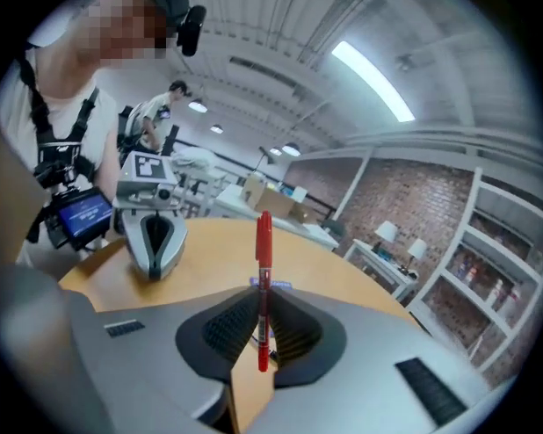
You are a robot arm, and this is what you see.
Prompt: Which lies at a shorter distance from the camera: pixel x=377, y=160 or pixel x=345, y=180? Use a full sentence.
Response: Between pixel x=377, y=160 and pixel x=345, y=180, the one more in the foreground is pixel x=377, y=160.

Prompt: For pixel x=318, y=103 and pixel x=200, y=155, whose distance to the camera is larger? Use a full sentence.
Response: Checking pixel x=318, y=103 against pixel x=200, y=155, the farther from the camera turns out to be pixel x=318, y=103.

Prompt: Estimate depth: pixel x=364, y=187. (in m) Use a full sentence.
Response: The camera depth at pixel x=364, y=187 is 2.22 metres.

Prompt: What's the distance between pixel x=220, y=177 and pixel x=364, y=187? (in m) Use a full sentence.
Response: The distance from pixel x=220, y=177 to pixel x=364, y=187 is 2.50 metres.

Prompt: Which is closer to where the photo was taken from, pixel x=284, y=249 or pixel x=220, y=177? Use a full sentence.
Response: Looking at pixel x=284, y=249 and pixel x=220, y=177, the camera sits closer to pixel x=284, y=249.

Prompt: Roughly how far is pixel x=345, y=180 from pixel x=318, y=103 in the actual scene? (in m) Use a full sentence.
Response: Measured in 3D, the distance from pixel x=345, y=180 to pixel x=318, y=103 is 1.76 metres.

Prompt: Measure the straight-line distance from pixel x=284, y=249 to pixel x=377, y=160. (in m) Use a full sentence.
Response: Pixel x=284, y=249 and pixel x=377, y=160 sit about 2.78 metres from each other.

